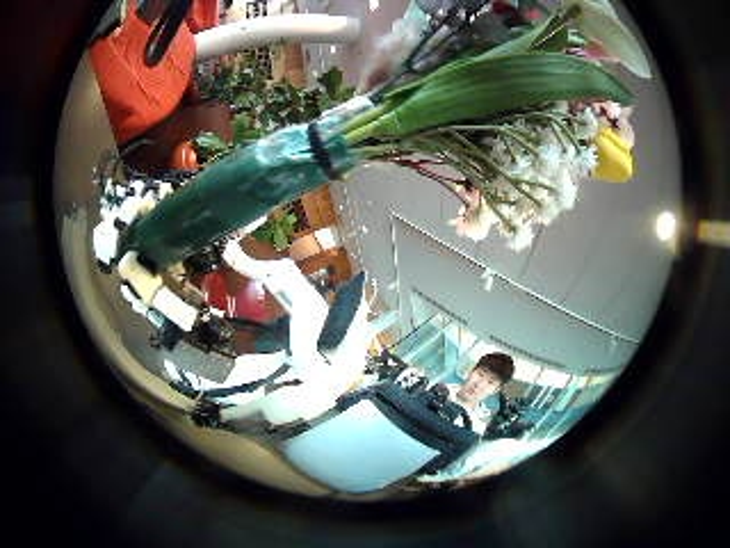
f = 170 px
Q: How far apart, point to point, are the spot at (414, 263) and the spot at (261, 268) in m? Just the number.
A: 3.22
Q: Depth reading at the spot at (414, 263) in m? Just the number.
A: 3.06
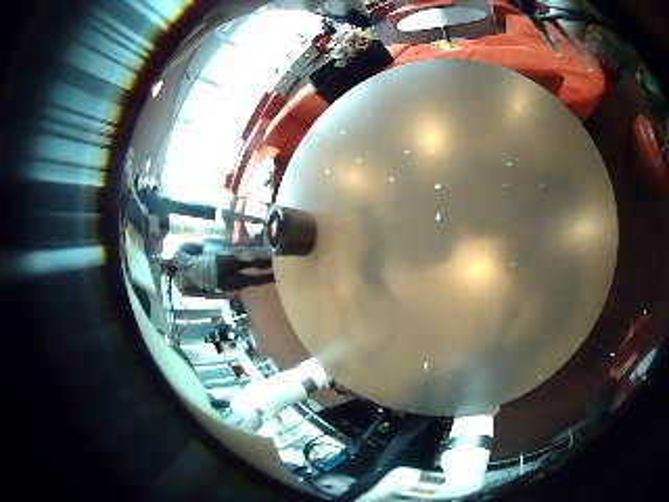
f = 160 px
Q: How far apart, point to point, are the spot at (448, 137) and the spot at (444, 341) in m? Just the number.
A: 0.35
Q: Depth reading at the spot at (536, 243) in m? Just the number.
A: 0.18
